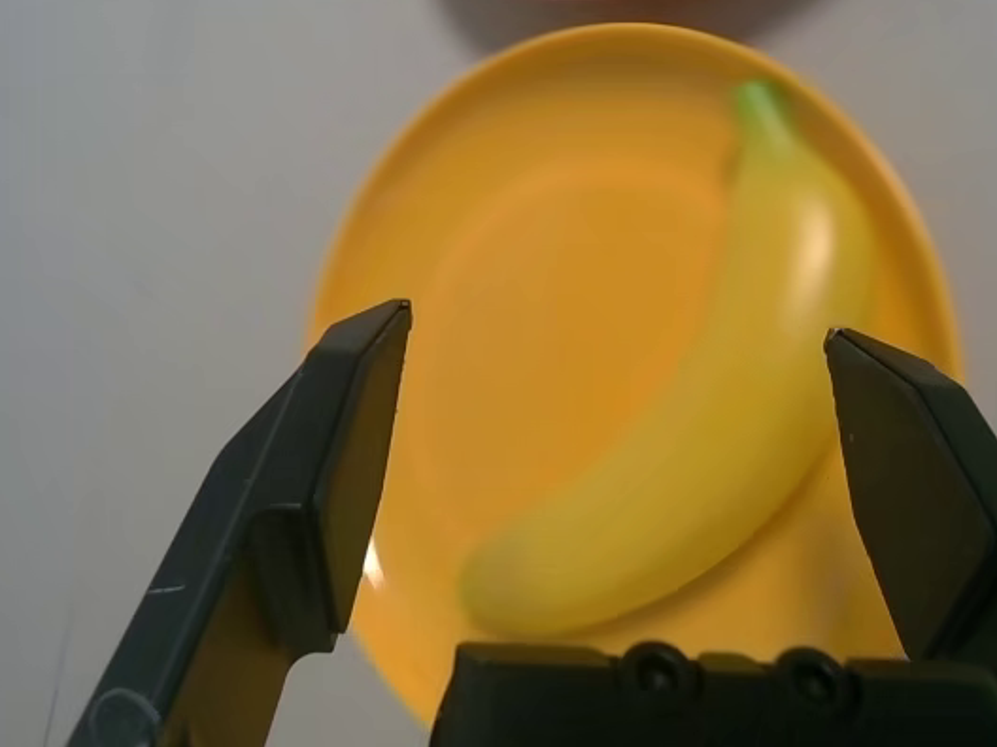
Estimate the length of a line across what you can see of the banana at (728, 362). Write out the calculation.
Real span ≈ 12.4 cm
Edges: (575, 628), (838, 174)
Apparent span = √((838 − 575)² + (628 − 174)²) = 525 px
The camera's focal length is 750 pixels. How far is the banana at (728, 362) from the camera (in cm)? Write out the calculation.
Depth = focal length × real span ÷ apparent span = 750 × 12.4 ÷ 525 = 17.7 cm
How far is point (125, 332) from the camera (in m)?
0.335
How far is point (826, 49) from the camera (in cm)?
17.6
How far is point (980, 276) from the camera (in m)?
0.151
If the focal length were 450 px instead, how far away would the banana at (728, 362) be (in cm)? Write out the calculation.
Depth = focal length × real span ÷ apparent span = 450 × 12.4 ÷ 525 = 10.6 cm
